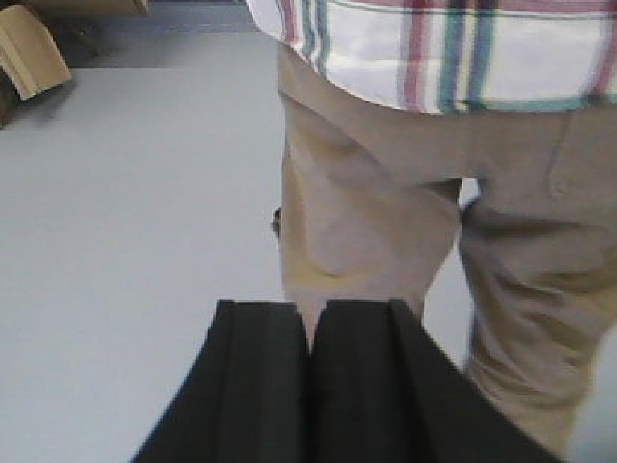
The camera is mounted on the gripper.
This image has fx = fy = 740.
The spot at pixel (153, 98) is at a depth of 198 centimetres.
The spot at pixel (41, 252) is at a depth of 151 centimetres.
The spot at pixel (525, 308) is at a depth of 77 centimetres.
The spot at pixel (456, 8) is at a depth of 44 centimetres.
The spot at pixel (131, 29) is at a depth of 228 centimetres.
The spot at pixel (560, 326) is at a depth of 78 centimetres.
